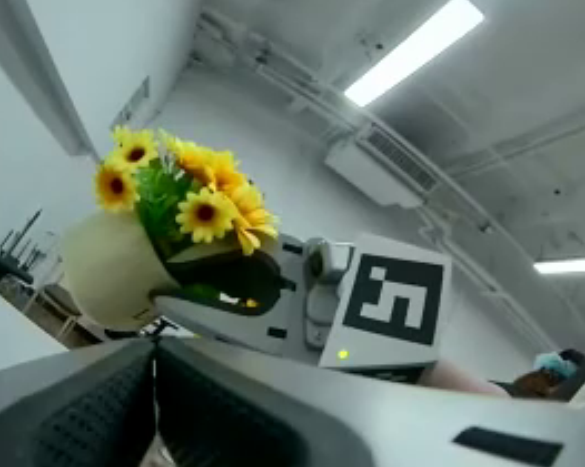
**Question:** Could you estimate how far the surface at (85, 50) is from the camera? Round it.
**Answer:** 45 inches

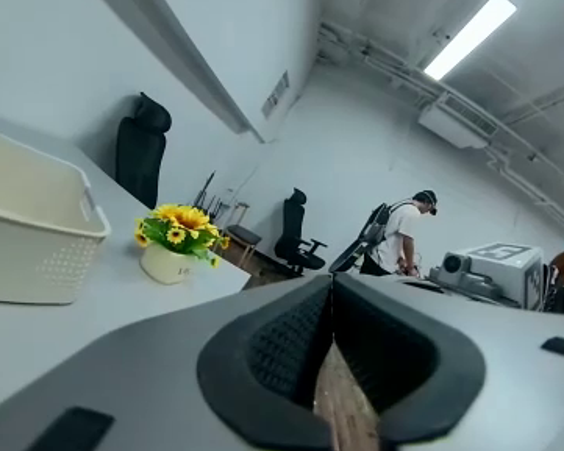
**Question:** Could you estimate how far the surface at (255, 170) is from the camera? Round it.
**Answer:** 124 inches

